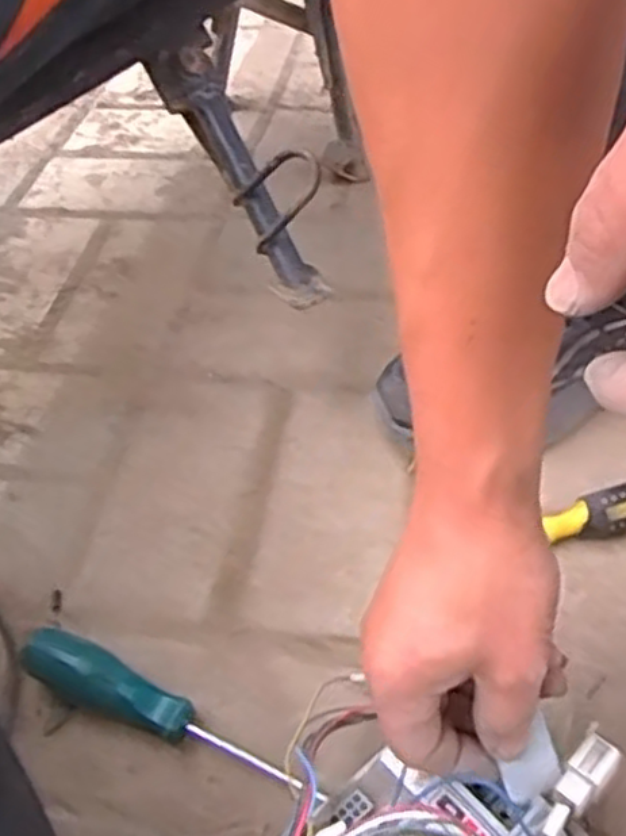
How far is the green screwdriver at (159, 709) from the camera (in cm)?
43.6
